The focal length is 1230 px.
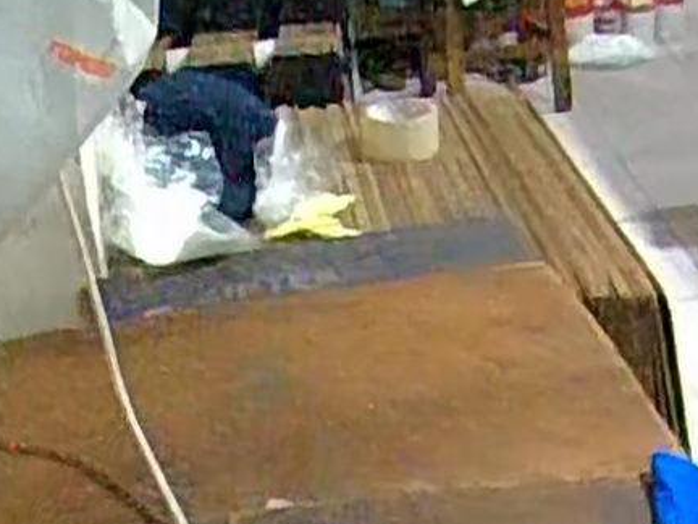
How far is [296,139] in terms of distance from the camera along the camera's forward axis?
1.330 m

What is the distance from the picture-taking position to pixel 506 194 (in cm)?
134.9

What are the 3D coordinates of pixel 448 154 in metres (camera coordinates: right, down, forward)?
(0.110, -0.119, 1.378)

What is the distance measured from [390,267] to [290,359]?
0.818 feet

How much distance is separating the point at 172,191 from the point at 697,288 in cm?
166.5

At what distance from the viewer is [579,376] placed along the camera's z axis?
3.346 feet

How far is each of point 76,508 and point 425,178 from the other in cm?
61.0

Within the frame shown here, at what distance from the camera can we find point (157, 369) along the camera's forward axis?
1.064 meters

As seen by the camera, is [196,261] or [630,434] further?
[196,261]

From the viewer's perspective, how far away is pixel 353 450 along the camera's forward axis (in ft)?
3.224

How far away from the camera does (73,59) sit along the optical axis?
0.756 meters

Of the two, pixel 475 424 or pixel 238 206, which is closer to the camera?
pixel 475 424

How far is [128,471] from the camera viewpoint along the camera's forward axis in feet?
3.075

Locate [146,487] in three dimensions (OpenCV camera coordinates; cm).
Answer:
(-15.3, 17.0, 91.2)

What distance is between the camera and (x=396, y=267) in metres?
1.274

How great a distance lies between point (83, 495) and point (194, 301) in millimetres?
269

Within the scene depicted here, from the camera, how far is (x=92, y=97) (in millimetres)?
773

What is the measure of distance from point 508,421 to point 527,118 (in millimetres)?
575

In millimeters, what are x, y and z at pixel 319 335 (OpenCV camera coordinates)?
(-26, 64, 1064)

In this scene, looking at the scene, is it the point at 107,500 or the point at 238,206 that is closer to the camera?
the point at 107,500

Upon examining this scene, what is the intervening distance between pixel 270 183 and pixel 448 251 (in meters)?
0.198
